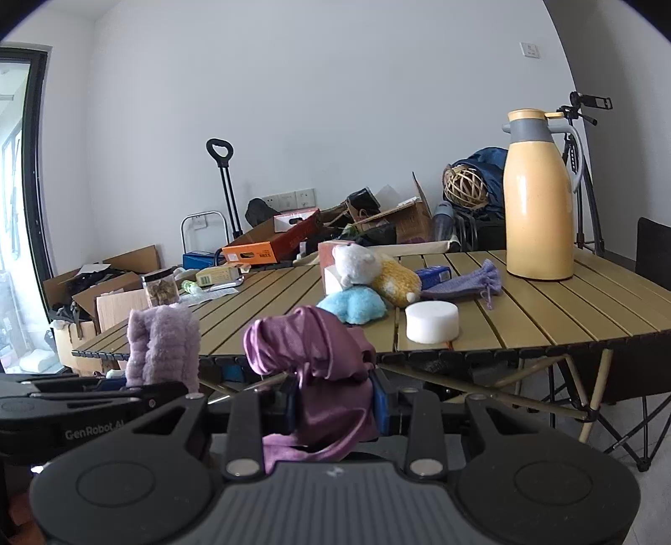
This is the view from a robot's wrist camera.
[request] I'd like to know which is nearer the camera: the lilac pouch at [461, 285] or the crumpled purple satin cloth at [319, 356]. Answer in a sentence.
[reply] In this photo, of the lilac pouch at [461, 285] and the crumpled purple satin cloth at [319, 356], the one closer to the camera is the crumpled purple satin cloth.
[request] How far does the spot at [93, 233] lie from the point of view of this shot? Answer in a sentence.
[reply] In this image, the depth of the spot at [93, 233] is roughly 161.8 cm.
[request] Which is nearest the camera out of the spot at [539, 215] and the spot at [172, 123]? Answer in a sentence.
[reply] Depth-wise, of the spot at [539, 215] and the spot at [172, 123], the nearer is the spot at [539, 215].
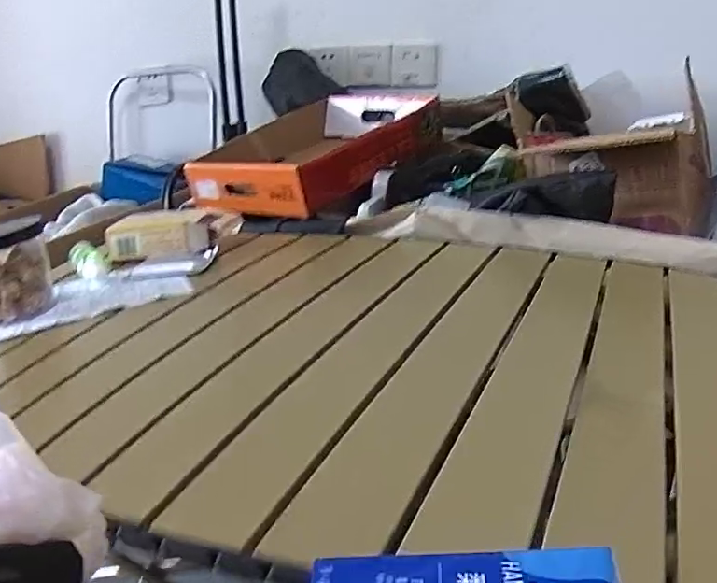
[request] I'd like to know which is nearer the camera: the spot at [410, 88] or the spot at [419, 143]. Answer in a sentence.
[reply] In this photo, of the spot at [410, 88] and the spot at [419, 143], the one closer to the camera is the spot at [419, 143].
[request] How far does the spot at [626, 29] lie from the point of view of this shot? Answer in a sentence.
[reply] In this image, the depth of the spot at [626, 29] is roughly 113.0 cm.
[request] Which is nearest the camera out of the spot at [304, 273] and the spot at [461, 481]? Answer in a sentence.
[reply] Depth-wise, of the spot at [304, 273] and the spot at [461, 481], the nearer is the spot at [461, 481].
